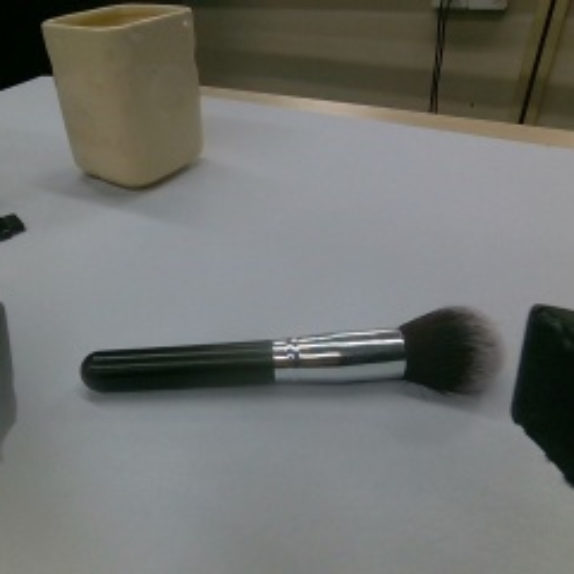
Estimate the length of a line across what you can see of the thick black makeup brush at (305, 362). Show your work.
Actual span ≈ 15.7 cm
Edge pixels: (87, 383), (497, 345)
Span in the image = √((497 - 87)² + (383 - 345)²) = 412 px
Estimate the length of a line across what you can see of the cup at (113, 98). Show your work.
Actual span ≈ 9.7 cm
Edge pixels: (60, 109), (196, 82)
Span in the image = √((196 - 60)² + (109 - 82)²) = 139 px
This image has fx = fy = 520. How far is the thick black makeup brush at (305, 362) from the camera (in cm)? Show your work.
Depth = focal length × actual span / span in the image = 520 × 15.7 / 412 = 19.8 cm
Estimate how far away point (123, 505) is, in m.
0.173
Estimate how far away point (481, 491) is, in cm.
16.7
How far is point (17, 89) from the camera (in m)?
0.636
